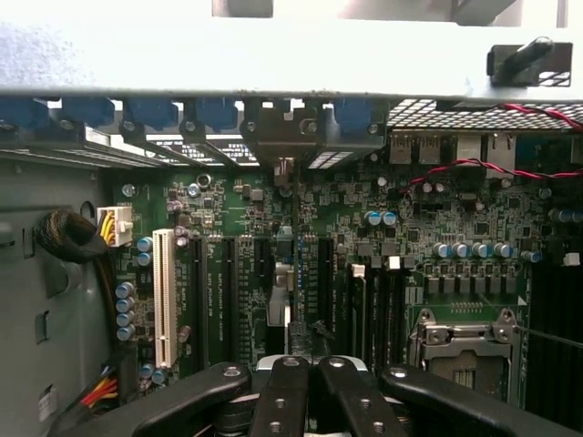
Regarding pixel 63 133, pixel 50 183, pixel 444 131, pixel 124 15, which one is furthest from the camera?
pixel 444 131

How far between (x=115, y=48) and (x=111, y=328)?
20.7cm

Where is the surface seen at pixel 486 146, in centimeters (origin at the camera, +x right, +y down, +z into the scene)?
(11.2, -4.4, 20.3)

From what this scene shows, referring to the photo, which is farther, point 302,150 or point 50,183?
point 50,183

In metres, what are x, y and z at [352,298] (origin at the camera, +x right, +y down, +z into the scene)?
(0.039, 0.048, 0.230)

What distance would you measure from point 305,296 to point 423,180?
0.105m

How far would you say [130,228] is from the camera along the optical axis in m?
0.225

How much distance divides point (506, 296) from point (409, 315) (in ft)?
0.219

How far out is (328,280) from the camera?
0.760 ft

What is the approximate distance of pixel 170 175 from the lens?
0.228 meters

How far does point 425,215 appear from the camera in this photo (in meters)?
0.233

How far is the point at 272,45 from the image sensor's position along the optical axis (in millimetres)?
78

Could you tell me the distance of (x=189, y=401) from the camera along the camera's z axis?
8.2cm

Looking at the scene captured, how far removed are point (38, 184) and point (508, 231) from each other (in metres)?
0.274

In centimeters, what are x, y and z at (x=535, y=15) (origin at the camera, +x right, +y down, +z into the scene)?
(17.0, -14.5, 24.7)

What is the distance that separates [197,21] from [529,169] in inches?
9.27

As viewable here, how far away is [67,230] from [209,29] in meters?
0.142

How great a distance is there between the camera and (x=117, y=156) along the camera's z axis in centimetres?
16.2

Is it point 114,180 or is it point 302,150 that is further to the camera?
point 114,180

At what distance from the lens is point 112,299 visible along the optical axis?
0.228m

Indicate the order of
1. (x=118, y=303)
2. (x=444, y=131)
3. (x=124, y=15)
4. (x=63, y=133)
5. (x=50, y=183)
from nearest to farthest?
(x=124, y=15)
(x=63, y=133)
(x=50, y=183)
(x=444, y=131)
(x=118, y=303)

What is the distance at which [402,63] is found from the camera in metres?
0.079

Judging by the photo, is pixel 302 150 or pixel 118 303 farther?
pixel 118 303
